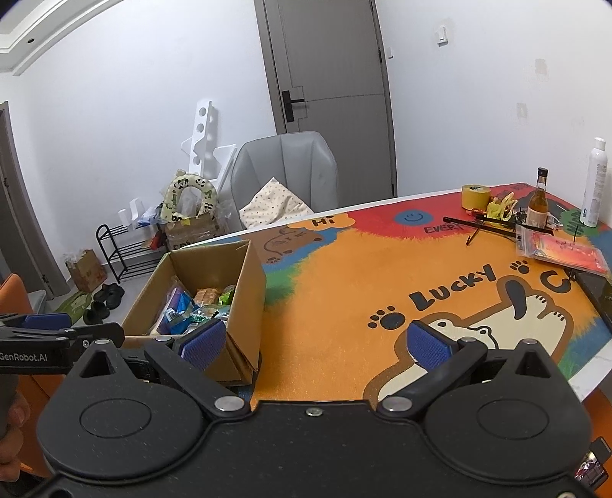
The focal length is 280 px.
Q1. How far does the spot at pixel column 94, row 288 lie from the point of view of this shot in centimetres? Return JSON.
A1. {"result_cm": 205}

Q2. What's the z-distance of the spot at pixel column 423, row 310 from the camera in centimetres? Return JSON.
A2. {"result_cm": 39}

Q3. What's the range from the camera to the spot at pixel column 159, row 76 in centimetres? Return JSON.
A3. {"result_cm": 157}

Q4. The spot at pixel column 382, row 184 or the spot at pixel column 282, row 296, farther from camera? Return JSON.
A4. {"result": "spot at pixel column 382, row 184"}

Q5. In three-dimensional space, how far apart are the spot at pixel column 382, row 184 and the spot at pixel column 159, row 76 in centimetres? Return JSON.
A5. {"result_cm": 196}

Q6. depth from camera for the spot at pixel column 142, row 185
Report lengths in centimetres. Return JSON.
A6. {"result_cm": 193}

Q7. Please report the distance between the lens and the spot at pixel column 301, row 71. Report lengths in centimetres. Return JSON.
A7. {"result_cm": 175}

